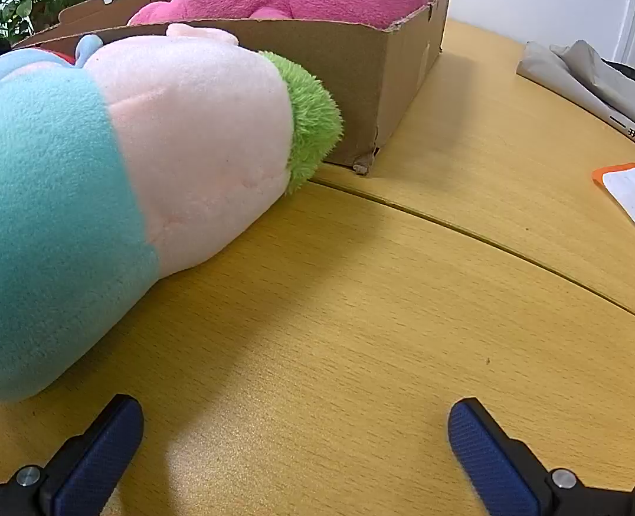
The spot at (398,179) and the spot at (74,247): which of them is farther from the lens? spot at (398,179)
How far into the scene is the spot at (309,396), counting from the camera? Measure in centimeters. 12.4
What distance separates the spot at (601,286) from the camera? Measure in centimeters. 16.9
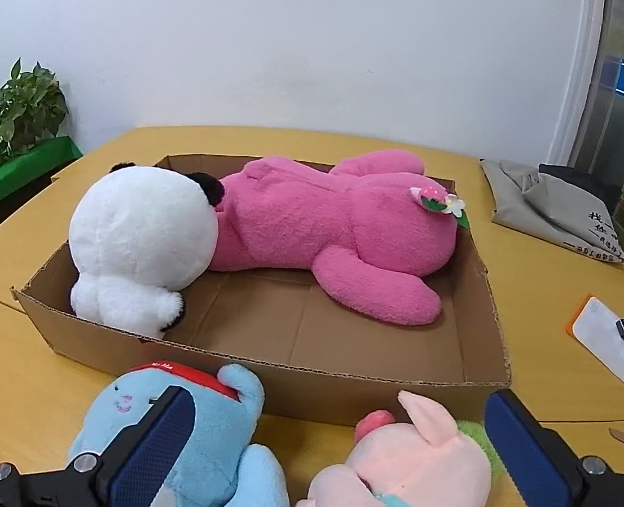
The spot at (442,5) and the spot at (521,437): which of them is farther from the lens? spot at (442,5)
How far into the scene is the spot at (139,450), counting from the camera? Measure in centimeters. 6.9
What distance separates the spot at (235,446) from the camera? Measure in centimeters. 17.8
